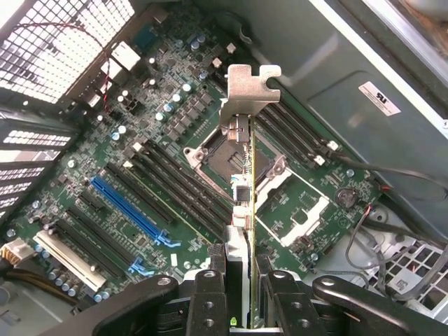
Taking depth into account, what's the distance between the spot at pixel (318, 229) and the spot at pixel (184, 148)? Round it.
around 17cm
Taking depth into account, what's the distance between the spot at pixel (367, 90) and the spot at pixel (113, 19)? Round it.
around 21cm
Taking depth into account, what's the distance between the spot at pixel (388, 17) and the spot at pixel (90, 177)? Round it.
around 38cm
How far does the spot at pixel (367, 90) lie from the point of view of this shot? Round it.
around 19cm
